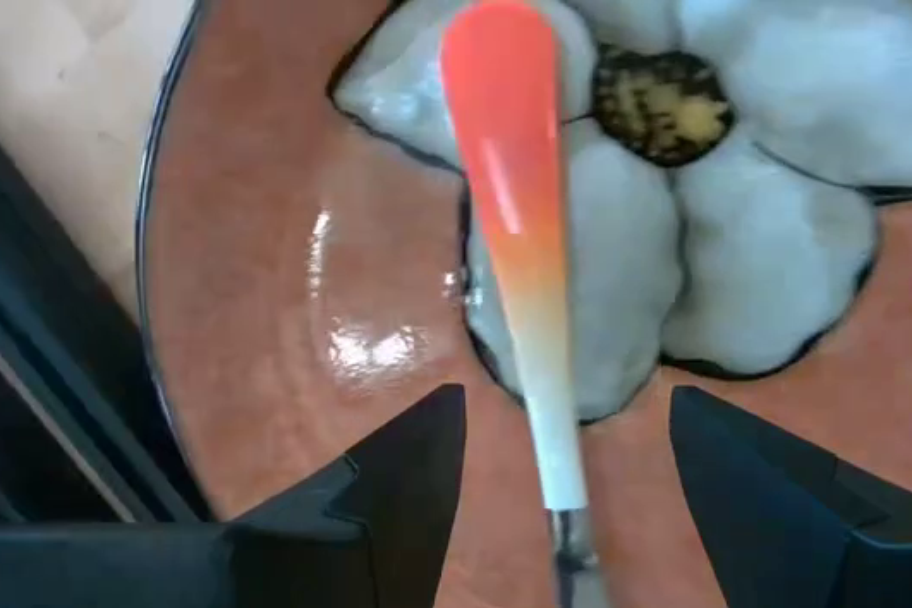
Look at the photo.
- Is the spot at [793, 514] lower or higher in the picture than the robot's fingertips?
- The spot at [793, 514] is lower in the picture.
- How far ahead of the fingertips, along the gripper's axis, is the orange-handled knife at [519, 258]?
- 1.4 centimeters more.
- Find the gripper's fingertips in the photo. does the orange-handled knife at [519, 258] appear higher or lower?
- The orange-handled knife at [519, 258] is higher in the photo.
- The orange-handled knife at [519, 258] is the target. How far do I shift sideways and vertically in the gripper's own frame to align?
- The gripper should go 0.9 centimeters left and 2.7 centimeters up.
